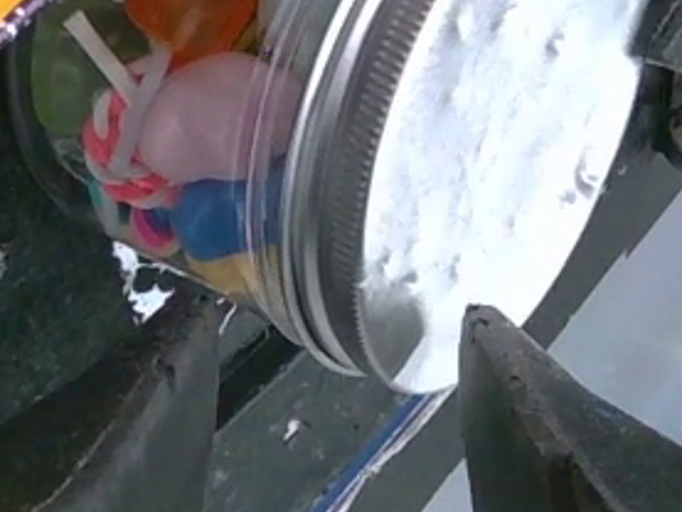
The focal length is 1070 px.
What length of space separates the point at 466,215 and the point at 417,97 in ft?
0.09

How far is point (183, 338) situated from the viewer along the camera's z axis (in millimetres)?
125

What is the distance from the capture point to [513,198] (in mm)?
163

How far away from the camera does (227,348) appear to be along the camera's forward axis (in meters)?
0.25

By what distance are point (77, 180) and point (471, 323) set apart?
0.07 m

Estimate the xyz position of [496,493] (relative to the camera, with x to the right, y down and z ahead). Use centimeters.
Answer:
(1.6, 2.5, 11.3)

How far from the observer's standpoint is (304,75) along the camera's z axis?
127 mm

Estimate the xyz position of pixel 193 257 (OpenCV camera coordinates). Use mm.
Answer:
(-21, 0, 151)

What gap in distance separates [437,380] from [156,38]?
0.217 ft

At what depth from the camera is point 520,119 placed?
156mm

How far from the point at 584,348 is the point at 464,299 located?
12.70 inches

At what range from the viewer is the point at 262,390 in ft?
0.89

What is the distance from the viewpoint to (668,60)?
177mm

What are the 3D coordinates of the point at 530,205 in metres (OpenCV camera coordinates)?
(0.030, -0.008, 0.169)

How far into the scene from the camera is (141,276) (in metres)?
0.21

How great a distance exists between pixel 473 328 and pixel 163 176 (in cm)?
4.6

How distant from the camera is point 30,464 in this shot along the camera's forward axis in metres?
0.09

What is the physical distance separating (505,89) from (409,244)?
0.088 feet
